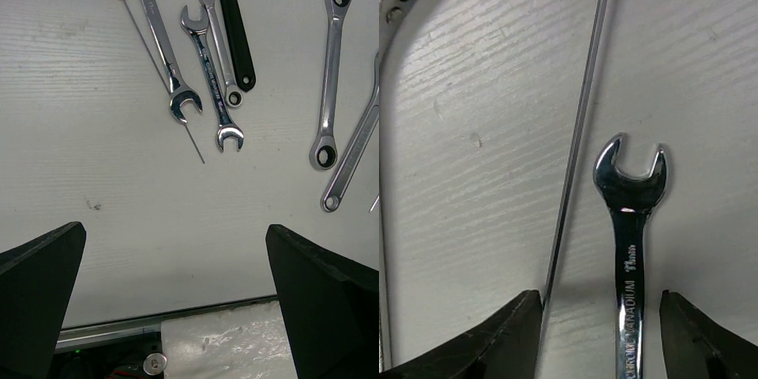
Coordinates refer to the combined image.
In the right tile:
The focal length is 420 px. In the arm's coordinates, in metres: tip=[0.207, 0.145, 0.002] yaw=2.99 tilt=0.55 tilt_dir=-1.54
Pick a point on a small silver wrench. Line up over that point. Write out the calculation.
Small silver wrench: pixel (626, 298)
Going straight down, the gripper lands at: (599, 299)
Offset right in the picture ≈ 0.010 m
Offset up in the picture ≈ 0.002 m
Picture right, in the arm's axes = (cos(yaw), sin(yaw)) = (cos(2.99), sin(2.99)) = (-0.989, 0.151)
Picture up, in the arm's axes = (-sin(yaw), cos(yaw)) = (-0.151, -0.989)
Move = offset right × picture right + offset up × picture up = 0.010 × (-0.989, 0.151) + 0.002 × (-0.151, -0.989) = (-0.010, 0.000) m
Target = tip + move = (0.207, 0.145) + (-0.010, 0.000) = (0.197, 0.145) m
Length of the move = √((-0.010)² + 0.000²) = 0.010 m
Lined up already (within 0.02 m)? 0.010 < 0.02, so yes
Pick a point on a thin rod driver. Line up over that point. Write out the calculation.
Thin rod driver: pixel (579, 129)
Going straight down, the gripper lands at: (599, 299)
Offset right in the picture ≈ -0.005 m
Offset up in the picture ≈ 0.060 m
Picture right, in the arm's axes = (cos(yaw), sin(yaw)) = (cos(2.99), sin(2.99)) = (-0.989, 0.151)
Picture up, in the arm's axes = (-sin(yaw), cos(yaw)) = (-0.151, -0.989)
Move = offset right × picture right + offset up × picture up = -0.005 × (-0.989, 0.151) + 0.060 × (-0.151, -0.989) = (-0.004, -0.060) m
Target = tip + move = (0.207, 0.145) + (-0.004, -0.060) = (0.203, 0.085) m
Length of the move = √((-0.004)² + (-0.060)²) = 0.060 m
Lined up already (within 0.02 m)? 0.060 ≥ 0.02, so no
